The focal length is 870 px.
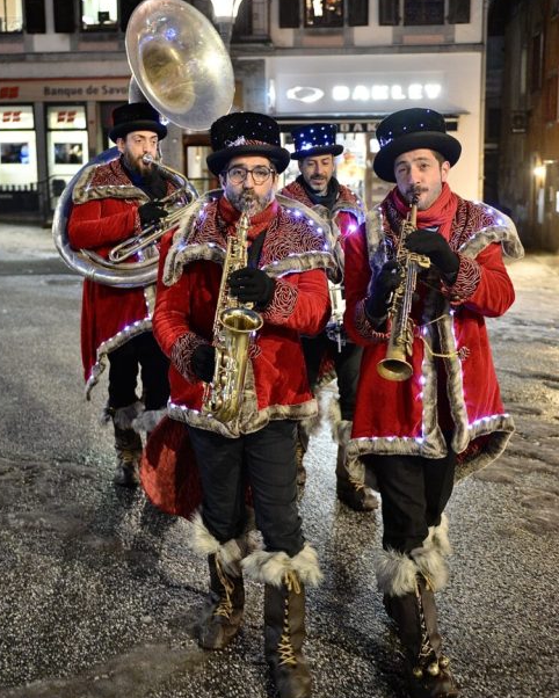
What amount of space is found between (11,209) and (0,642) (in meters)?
25.1

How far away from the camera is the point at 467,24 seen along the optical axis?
23748mm

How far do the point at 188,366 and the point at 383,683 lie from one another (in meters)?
1.40

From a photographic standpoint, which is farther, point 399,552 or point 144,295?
point 144,295

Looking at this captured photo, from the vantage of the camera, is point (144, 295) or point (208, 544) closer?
point (208, 544)

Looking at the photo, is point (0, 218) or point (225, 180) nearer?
point (225, 180)

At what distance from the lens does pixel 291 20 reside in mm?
23996

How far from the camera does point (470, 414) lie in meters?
3.31

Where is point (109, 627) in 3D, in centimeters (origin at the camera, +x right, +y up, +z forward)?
(-72, -118, 366)

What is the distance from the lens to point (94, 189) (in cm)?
495

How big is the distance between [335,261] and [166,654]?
173 cm

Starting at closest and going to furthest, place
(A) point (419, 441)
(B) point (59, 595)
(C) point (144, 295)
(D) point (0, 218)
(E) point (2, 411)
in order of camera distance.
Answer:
(A) point (419, 441)
(B) point (59, 595)
(C) point (144, 295)
(E) point (2, 411)
(D) point (0, 218)

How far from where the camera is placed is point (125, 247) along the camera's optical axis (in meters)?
4.95

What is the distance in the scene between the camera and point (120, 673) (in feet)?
10.9

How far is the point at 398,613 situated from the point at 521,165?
1167 inches

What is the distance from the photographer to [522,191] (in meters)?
30.5

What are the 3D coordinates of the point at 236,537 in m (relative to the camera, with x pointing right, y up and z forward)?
(-0.18, -0.78, 3.59)

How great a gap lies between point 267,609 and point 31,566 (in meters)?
1.44

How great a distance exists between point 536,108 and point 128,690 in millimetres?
27105

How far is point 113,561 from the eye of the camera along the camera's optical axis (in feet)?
14.1

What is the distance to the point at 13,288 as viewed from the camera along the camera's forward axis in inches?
547

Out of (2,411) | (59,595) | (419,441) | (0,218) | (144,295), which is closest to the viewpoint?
(419,441)

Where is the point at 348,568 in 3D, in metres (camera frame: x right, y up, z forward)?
(0.34, -1.07, 4.24)
